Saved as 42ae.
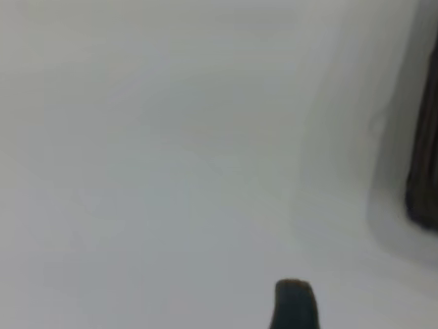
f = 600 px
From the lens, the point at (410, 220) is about 51.0 cm away.
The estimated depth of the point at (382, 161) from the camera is 52.9 cm.
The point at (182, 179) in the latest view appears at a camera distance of 52.2 cm.
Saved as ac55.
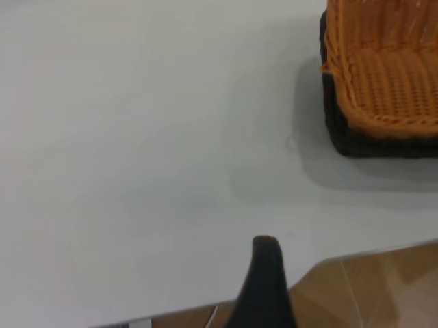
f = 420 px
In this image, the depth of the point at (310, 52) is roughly 60.4 cm.
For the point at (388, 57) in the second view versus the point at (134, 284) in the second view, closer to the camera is the point at (134, 284) in the second view.
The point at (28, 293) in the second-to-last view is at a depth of 48.7 cm.
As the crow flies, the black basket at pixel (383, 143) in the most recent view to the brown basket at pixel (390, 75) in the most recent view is 12.4 cm.
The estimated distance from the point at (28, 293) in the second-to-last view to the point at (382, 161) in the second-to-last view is 31.7 cm.
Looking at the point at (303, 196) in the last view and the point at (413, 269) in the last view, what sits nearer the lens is the point at (303, 196) in the last view.
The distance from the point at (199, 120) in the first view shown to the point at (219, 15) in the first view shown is 11.1 cm.
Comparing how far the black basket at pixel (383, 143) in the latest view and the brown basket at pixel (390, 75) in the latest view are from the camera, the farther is the brown basket.
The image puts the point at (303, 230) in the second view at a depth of 48.8 cm.
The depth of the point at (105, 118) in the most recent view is 55.6 cm.
